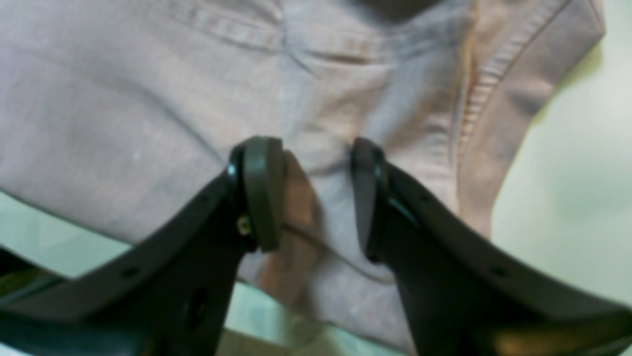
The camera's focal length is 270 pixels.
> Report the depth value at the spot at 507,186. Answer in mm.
Close to 118mm.
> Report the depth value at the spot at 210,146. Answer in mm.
Close to 116mm.
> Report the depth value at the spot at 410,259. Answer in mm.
Close to 77mm.
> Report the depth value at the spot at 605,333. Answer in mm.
Close to 40mm.
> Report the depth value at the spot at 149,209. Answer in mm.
Close to 118mm.
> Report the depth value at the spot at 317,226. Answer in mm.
Close to 108mm.
